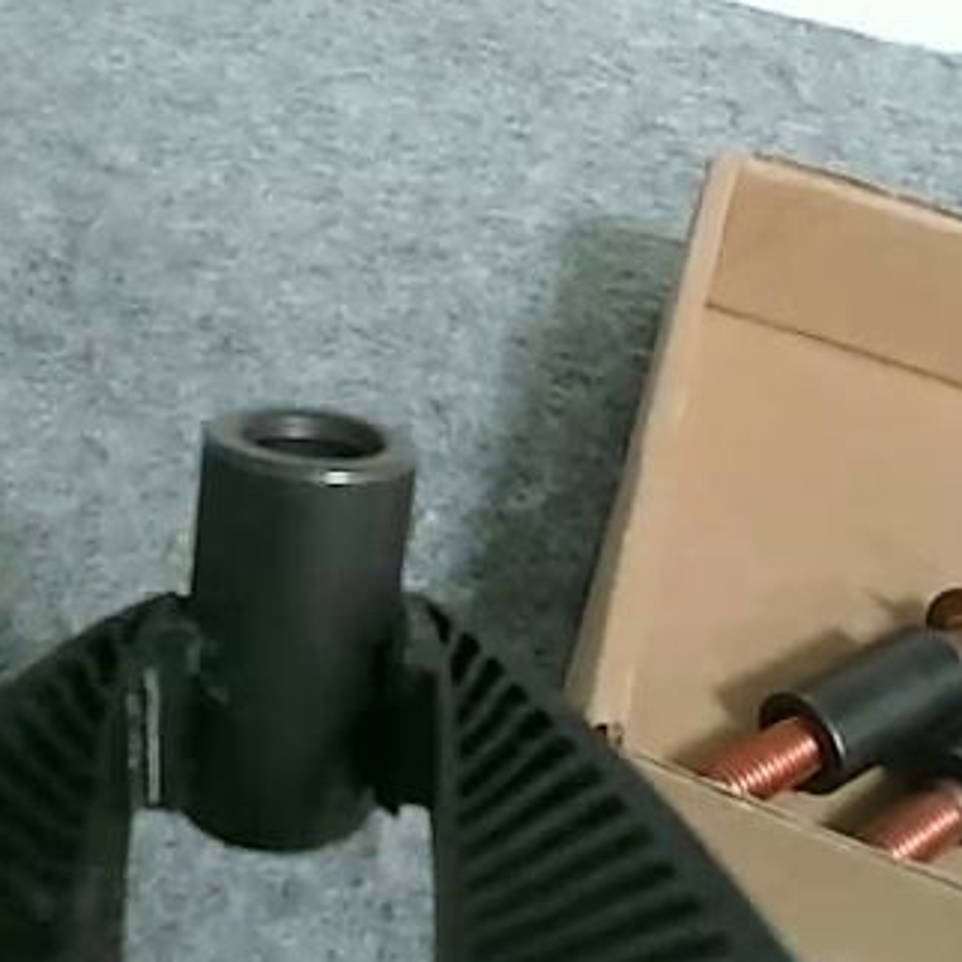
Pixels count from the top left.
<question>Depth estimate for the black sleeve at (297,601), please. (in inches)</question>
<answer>Close to 4.6 in.</answer>
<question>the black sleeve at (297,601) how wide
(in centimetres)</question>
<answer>Looks like 1.8 cm.</answer>
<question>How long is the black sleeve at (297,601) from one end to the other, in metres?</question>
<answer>About 0.041 m, I think.</answer>
